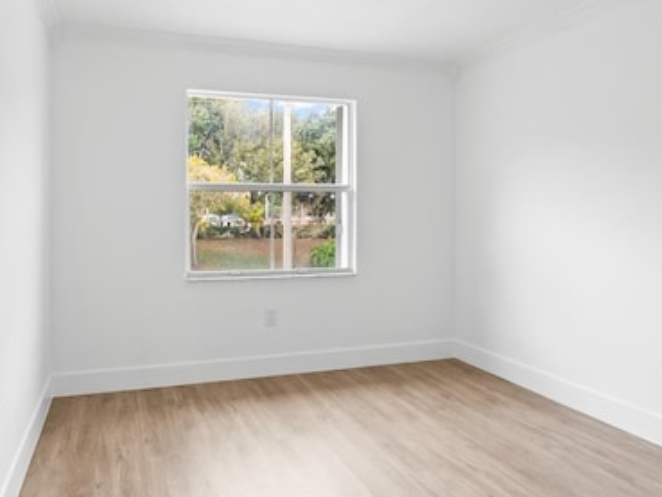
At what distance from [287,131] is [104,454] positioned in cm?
246

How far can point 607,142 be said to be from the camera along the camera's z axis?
9.96 ft

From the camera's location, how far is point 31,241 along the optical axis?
87.6 inches

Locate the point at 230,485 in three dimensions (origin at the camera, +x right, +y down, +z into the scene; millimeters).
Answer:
(-447, 1017, 2095)

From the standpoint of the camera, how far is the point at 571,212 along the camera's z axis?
10.7ft

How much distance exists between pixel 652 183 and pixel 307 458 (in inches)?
89.3

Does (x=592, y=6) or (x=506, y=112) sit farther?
(x=506, y=112)

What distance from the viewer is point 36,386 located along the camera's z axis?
2398 mm

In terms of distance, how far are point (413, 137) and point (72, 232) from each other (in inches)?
104

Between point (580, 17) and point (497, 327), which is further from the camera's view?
point (497, 327)

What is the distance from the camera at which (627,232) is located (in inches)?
117

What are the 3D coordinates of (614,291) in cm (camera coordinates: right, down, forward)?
(155, 23, 304)

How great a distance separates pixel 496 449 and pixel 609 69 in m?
2.17

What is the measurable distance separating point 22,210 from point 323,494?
1804 millimetres

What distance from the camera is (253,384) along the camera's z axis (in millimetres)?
3336

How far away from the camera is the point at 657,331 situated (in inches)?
112

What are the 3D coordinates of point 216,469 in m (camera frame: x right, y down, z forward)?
(-0.54, 1.01, 2.22)

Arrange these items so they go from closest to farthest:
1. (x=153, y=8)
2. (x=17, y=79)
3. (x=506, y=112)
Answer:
(x=17, y=79) < (x=153, y=8) < (x=506, y=112)

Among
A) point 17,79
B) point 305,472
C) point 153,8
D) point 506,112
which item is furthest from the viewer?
point 506,112

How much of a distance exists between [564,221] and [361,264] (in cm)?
136

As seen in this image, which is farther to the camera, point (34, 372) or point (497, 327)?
point (497, 327)

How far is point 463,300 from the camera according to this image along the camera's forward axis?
162 inches

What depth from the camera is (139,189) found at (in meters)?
3.10
